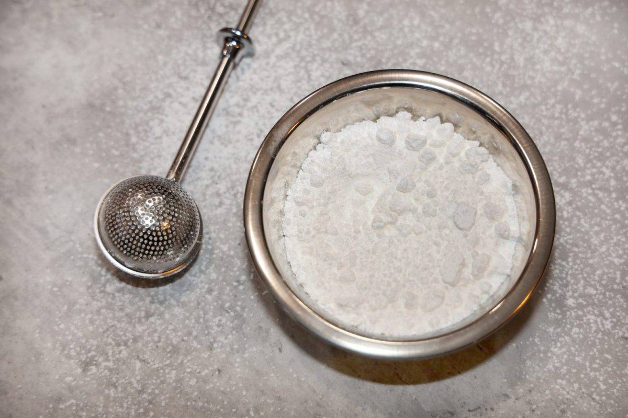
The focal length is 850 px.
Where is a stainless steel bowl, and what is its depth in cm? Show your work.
Position in the image: (372, 107)
Edge pixels: (249, 177), (553, 217)
Size in the image = sqrt((553 - 249)^2 + (217 - 177)^2) = 307 px
True size: about 13.8 cm
Depth = focal length * true size / size in the image = 850 * 13.8 / 307 = 38.2 cm
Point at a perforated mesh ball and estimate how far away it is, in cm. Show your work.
Position in the image: (149, 224)
Edge pixels: (100, 206), (195, 242)
Size in the image = sqrt((195 - 100)^2 + (242 - 206)^2) = 102 px
True size: about 4.8 cm
Depth = focal length * true size / size in the image = 850 * 4.8 / 102 = 40.0 cm
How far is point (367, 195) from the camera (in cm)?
38.9
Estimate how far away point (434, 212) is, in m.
0.377
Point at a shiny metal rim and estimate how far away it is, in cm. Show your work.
Position in the image: (427, 343)
Edge pixels: (246, 192), (552, 240)
Size in the image = sqrt((552 - 246)^2 + (240 - 192)^2) = 310 px
True size: about 13.6 cm
Depth = focal length * true size / size in the image = 850 * 13.6 / 310 = 37.3 cm
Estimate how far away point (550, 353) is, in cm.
40.8
